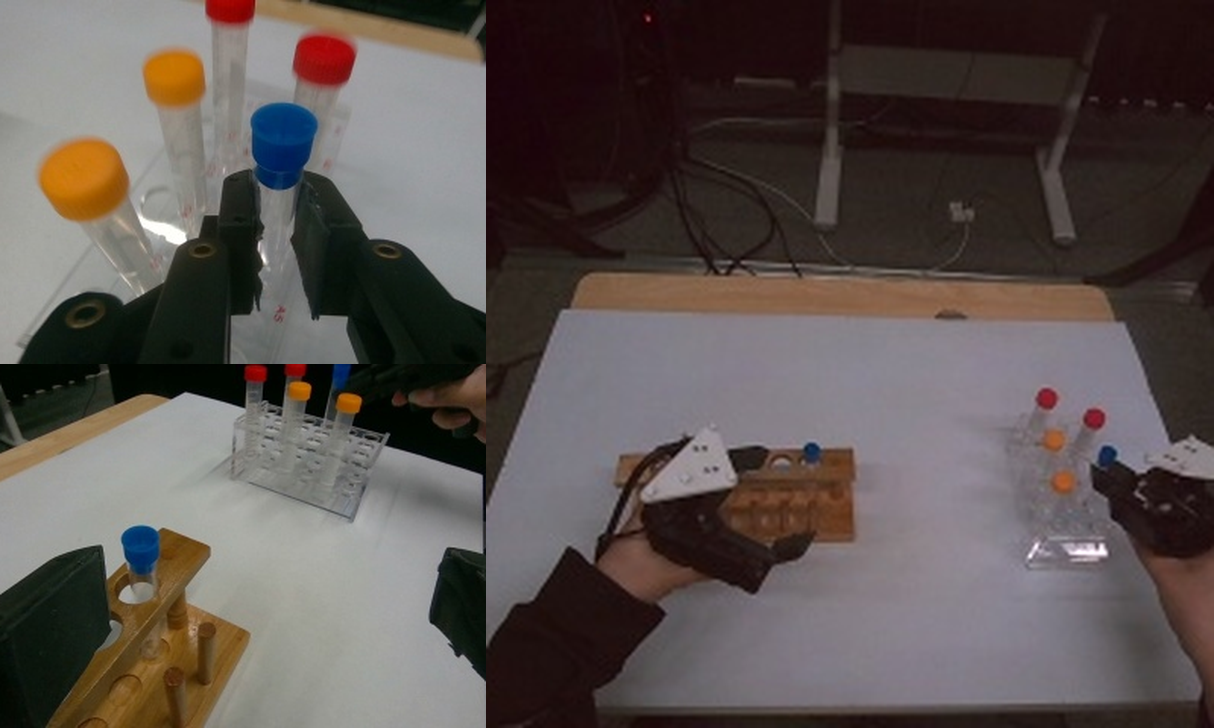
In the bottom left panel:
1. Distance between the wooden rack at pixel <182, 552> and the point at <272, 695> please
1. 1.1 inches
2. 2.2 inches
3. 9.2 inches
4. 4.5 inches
4
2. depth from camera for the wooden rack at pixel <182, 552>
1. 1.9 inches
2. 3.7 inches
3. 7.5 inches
3
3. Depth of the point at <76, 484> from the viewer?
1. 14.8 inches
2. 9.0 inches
1
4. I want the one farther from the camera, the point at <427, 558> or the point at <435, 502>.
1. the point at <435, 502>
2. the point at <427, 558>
1
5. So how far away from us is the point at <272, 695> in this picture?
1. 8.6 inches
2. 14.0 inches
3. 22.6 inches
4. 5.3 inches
1
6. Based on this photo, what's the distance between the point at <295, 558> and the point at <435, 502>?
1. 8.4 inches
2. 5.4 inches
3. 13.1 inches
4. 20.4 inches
1
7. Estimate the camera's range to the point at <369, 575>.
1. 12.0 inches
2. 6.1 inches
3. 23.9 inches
1
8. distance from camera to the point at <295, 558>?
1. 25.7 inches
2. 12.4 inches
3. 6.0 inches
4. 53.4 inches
2
